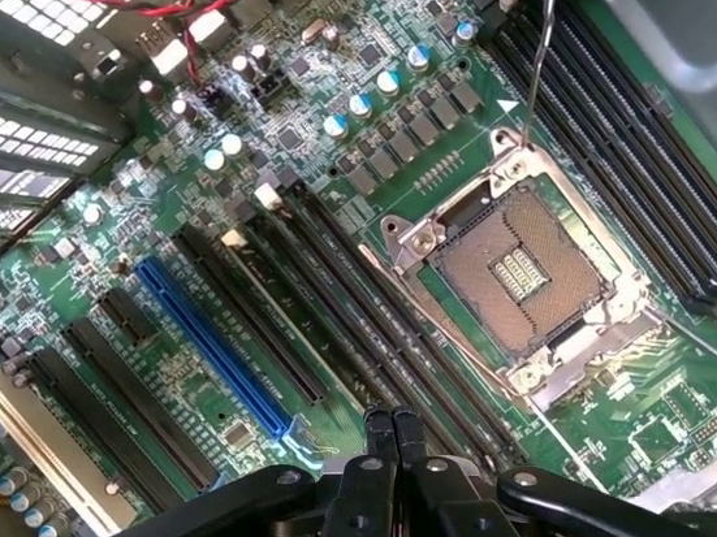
Checking: how far is the spot at pixel <137, 251> from the spot at pixel <268, 390> in cm?
=> 8.0 centimetres
what depth is the spot at pixel <137, 251> at
Give it in cm.
=> 21.3 centimetres
How far back from the lens is the spot at pixel <401, 386> in cm?
=> 20.9 centimetres
distance camera the spot at pixel <86, 533>
Give it in cm.
=> 21.9 centimetres
Distance, the spot at pixel <86, 533> to the spot at pixel <664, 151> in cm?
=> 29.1 centimetres
Depth estimate for the spot at pixel <132, 47>, please. Give it in cm.
=> 19.1 centimetres
How far is the spot at pixel <316, 4> located from the spot at pixel <132, 47> in cm?
=> 7.3 centimetres
